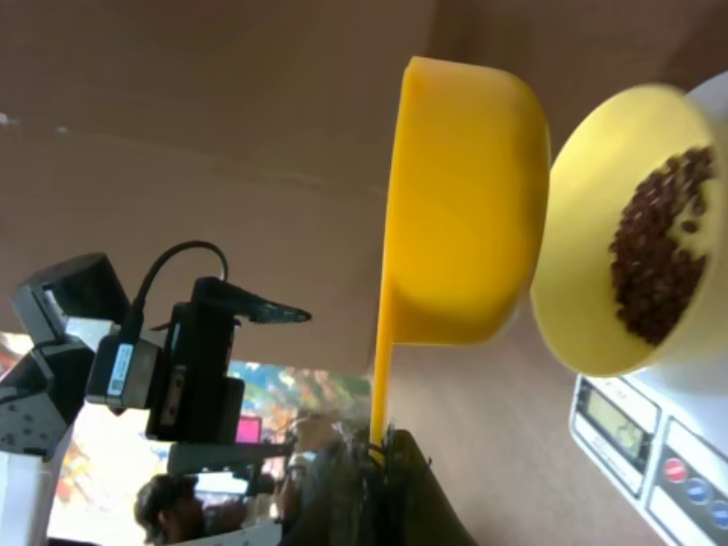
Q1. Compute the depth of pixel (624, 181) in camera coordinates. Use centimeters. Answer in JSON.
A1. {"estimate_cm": 23.7}

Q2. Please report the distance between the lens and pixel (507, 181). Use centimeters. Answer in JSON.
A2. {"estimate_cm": 9.8}

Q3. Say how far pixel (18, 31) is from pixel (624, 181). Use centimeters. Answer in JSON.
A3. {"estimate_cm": 103.9}

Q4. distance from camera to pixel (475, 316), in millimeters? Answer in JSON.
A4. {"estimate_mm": 99}

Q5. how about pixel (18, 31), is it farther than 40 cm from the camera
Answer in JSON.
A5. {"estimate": true}

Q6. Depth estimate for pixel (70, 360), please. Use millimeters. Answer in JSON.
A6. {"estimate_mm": 395}

